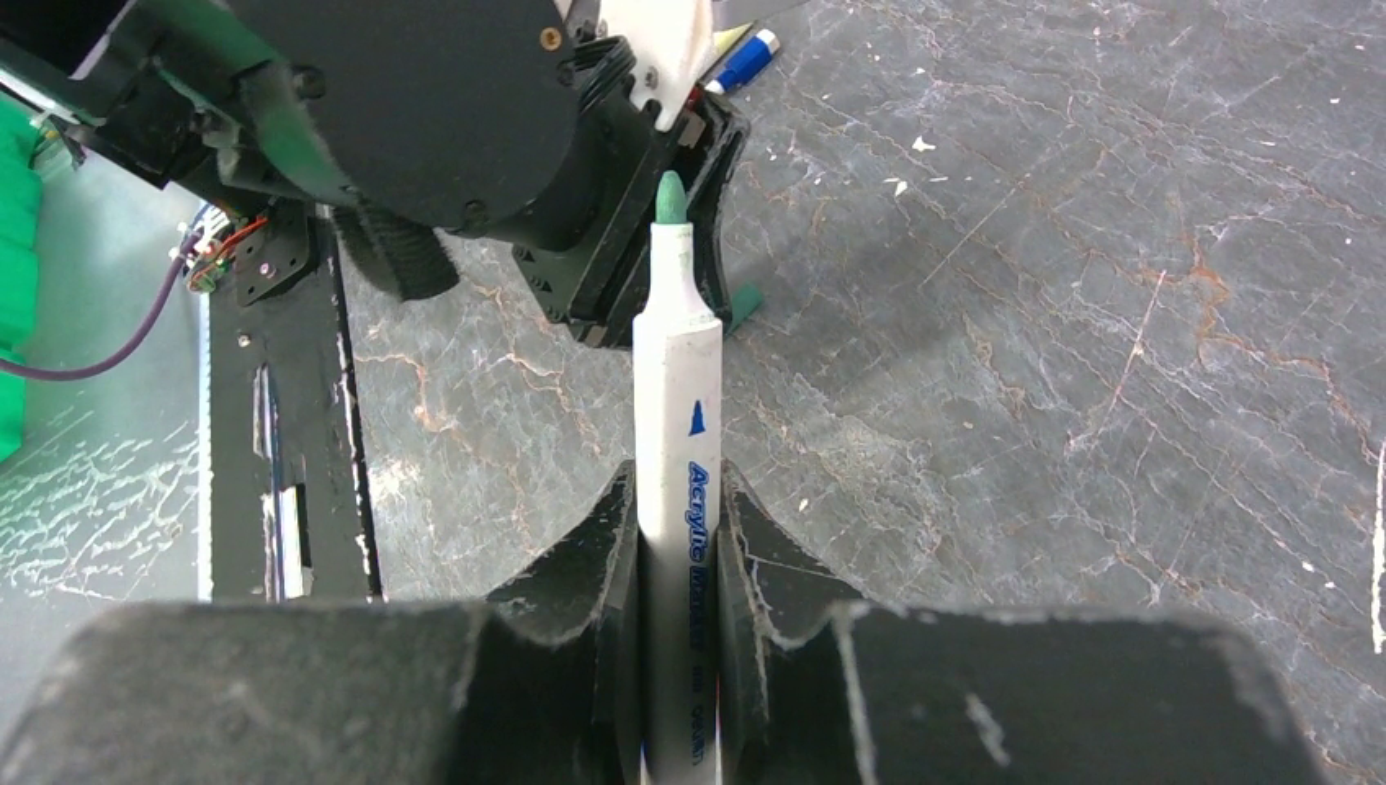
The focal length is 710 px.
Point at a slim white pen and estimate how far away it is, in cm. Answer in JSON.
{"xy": [675, 350], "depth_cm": 9.7}
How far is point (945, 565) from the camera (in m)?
0.271
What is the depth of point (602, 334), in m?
0.261
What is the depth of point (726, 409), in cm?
33.2
